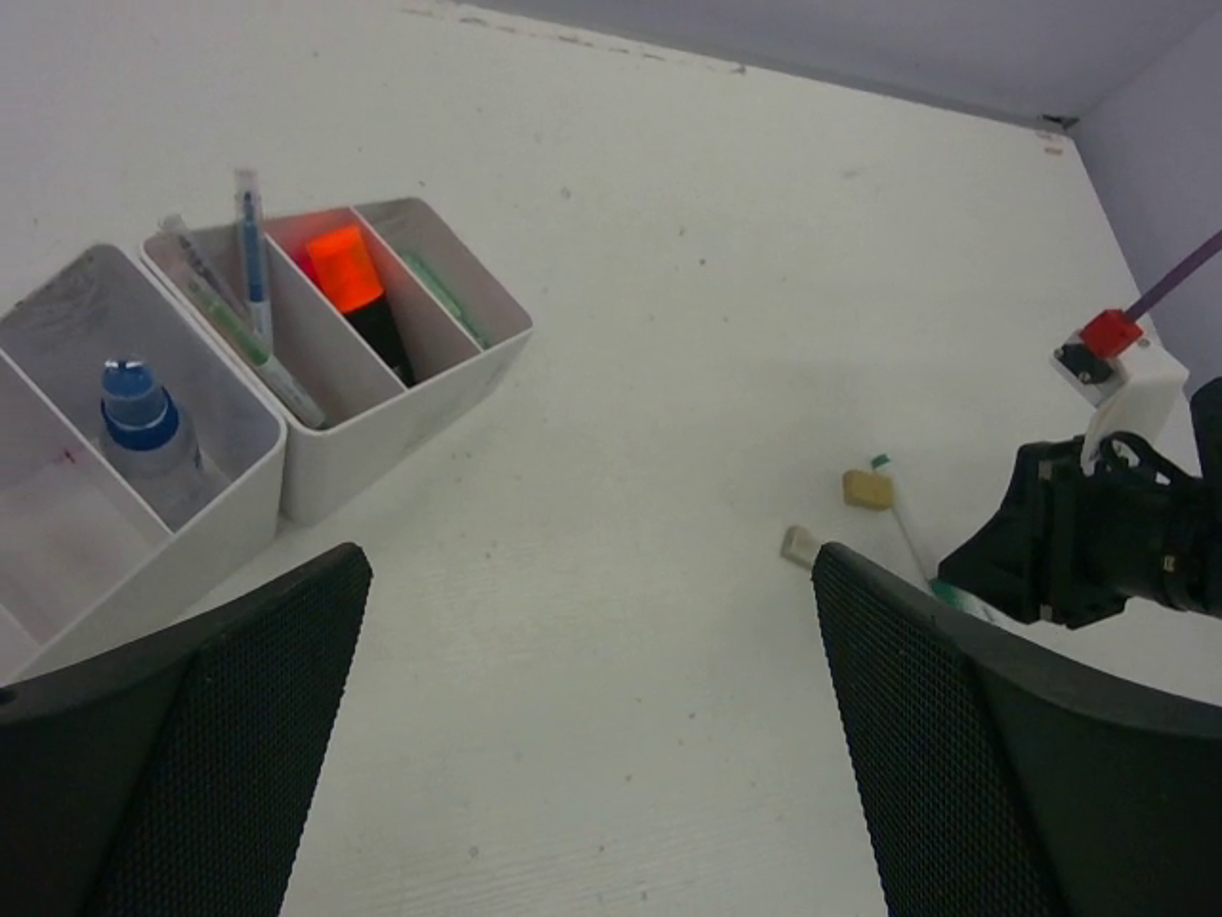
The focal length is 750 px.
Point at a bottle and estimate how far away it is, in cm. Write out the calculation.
Position in the image: (149, 447)
Edges: (115, 466), (184, 411)
Span in pixels = √((184 - 115)² + (466 - 411)²) = 88 px
Real span ≈ 3.1 cm
Depth = focal length · real span / span in pixels = 750 · 3.1 / 88 = 26.4 cm
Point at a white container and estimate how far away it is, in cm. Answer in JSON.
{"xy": [96, 574], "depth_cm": 32.8}
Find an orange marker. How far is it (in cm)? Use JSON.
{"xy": [340, 258], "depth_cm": 32.7}
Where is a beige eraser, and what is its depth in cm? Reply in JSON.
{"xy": [867, 488], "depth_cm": 51.0}
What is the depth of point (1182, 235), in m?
0.768
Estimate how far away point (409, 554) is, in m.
0.388
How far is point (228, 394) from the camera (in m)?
0.263
